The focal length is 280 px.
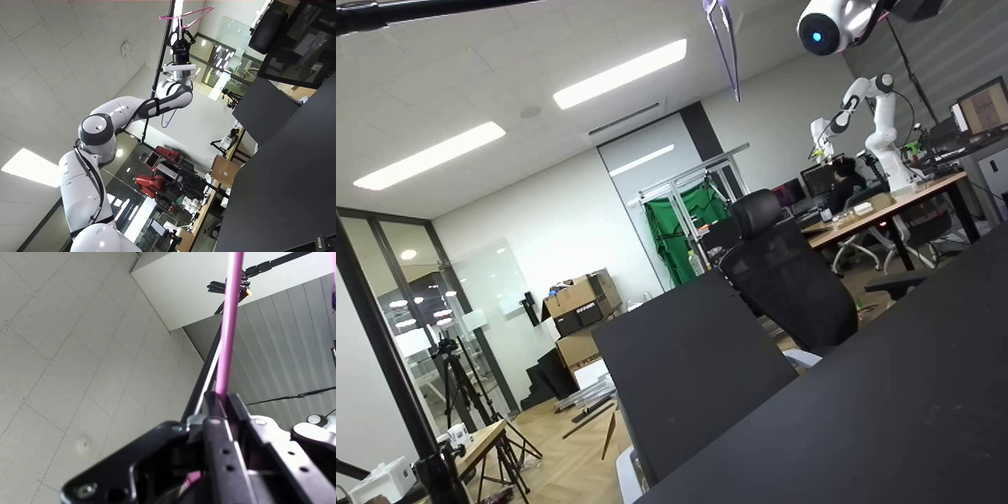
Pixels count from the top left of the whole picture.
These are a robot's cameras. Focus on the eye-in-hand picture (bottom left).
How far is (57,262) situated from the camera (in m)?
1.914

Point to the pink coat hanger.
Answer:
[228,328]

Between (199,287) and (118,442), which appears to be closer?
(118,442)

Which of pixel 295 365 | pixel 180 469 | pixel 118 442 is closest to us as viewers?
pixel 180 469

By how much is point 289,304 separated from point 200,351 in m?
1.223

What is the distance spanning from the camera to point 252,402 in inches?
176.59

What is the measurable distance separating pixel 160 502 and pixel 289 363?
155.31 inches

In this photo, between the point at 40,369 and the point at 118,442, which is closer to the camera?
the point at 40,369

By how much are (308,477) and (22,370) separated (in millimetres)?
1644

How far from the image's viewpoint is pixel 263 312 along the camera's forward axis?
3215 mm

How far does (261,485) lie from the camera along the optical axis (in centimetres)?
9.0

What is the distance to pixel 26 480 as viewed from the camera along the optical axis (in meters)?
1.383

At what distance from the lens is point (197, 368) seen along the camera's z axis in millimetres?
3613

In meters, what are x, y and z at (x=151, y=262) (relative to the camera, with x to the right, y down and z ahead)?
(-0.154, -1.098, 2.645)

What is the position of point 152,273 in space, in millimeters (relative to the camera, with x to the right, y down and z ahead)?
(-150, -1014, 2708)

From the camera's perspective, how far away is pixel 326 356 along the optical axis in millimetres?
3486

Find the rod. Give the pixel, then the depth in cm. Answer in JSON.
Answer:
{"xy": [204, 381], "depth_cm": 35.3}

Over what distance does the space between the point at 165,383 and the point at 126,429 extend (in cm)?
82.2

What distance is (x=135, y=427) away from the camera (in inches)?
87.23
